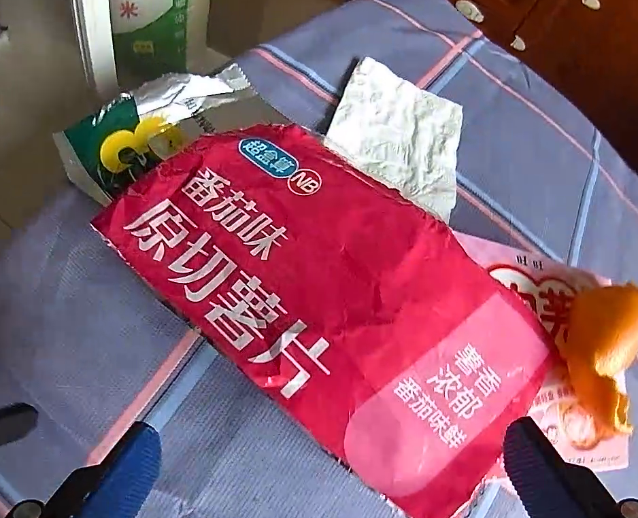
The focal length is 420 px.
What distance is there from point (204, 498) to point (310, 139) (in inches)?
6.48

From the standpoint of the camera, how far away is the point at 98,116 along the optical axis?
203 mm

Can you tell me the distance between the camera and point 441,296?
0.483ft

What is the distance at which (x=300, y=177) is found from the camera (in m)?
0.168

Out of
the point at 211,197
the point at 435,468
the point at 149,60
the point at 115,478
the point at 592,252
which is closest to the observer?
the point at 115,478

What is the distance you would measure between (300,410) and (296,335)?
25 millimetres

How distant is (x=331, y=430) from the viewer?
0.127 metres

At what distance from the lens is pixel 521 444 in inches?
3.49

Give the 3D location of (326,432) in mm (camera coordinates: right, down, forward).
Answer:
(2, 56, 127)

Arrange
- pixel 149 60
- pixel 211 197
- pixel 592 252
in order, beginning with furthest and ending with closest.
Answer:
pixel 149 60
pixel 592 252
pixel 211 197

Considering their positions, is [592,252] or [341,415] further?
[592,252]

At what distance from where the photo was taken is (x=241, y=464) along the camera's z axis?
0.523 feet

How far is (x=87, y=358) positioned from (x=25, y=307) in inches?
1.65

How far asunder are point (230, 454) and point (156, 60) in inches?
33.70

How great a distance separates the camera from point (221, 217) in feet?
0.517

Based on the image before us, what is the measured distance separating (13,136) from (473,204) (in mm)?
914

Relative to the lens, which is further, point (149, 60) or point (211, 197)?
point (149, 60)

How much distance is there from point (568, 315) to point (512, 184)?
12.2 cm

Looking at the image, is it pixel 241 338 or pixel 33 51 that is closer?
pixel 241 338

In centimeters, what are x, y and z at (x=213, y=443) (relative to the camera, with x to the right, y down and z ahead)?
(-4.5, 7.7, 16.0)

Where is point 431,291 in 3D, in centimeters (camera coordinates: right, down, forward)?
(4.0, 1.1, 14.7)

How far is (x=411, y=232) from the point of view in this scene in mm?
156

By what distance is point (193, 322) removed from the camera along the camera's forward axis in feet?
0.454
